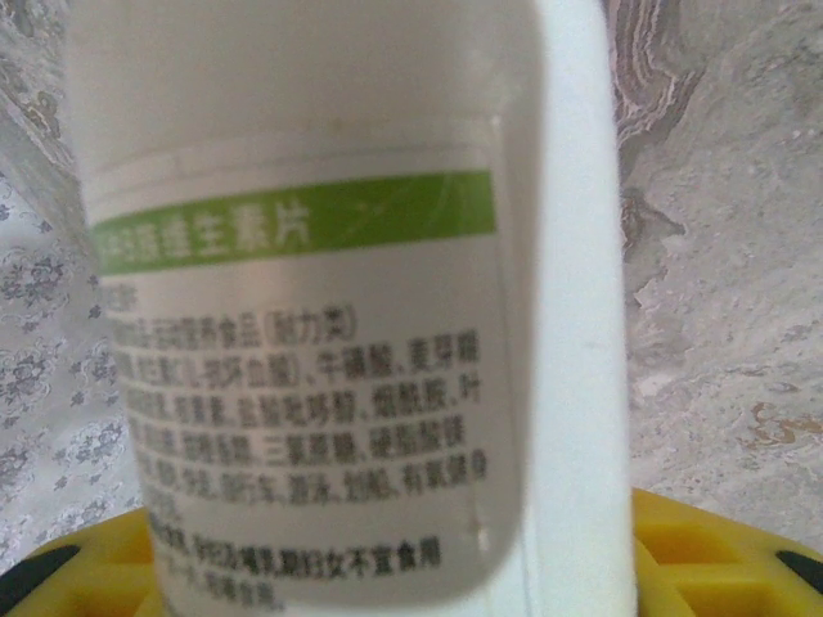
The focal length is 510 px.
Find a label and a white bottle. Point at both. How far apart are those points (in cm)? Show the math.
Label: pixel (310, 327), depth ≈ 4.3 cm
White bottle: pixel (352, 198), depth ≈ 4.2 cm
Gap in the image plane ≈ 1.1 cm
Depth gap = 4.3 - 4.2 = 0.1 cm
Straight-line distance = √(gap in the image plane² + depth gap²) = √(1.1² + 0.1²) = 1.1 cm
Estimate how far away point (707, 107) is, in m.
0.106
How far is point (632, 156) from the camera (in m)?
0.122
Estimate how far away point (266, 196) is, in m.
0.042
